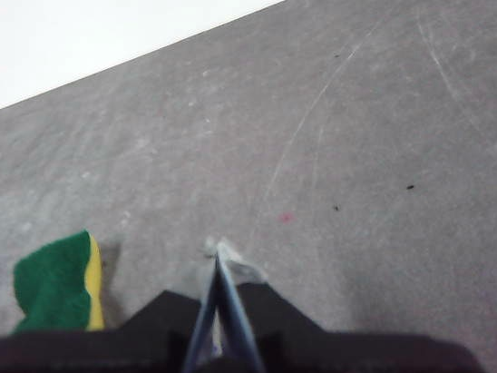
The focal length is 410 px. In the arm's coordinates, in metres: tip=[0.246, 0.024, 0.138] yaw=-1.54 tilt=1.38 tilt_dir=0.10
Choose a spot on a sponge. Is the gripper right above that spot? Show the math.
Sponge: at (58, 279)
Where the gripper would land: below the image
Gap right in the image ≈ -0.152 m
Gap up in the image ≈ 0.110 m
Image right, in the arm's axes = (cos(yaw), sin(yaw)) = (cos(-1.54), sin(-1.54)) = (0.031, -1.000)
Image up, in the arm's axes = (-sin(yaw), cos(yaw)) = (1.000, 0.031)
Move = gap right × image right + gap up × image up = -0.152 × (0.031, -1.000) + 0.110 × (1.000, 0.031) = (0.105, 0.155) m
New position = tip + move = (0.246, 0.024) + (0.105, 0.155) = (0.351, 0.179) m
Distance to move = √(0.105² + 0.155²) = 0.187 m
Lined up (within 0.02 m)? 0.187 ≥ 0.02, so no
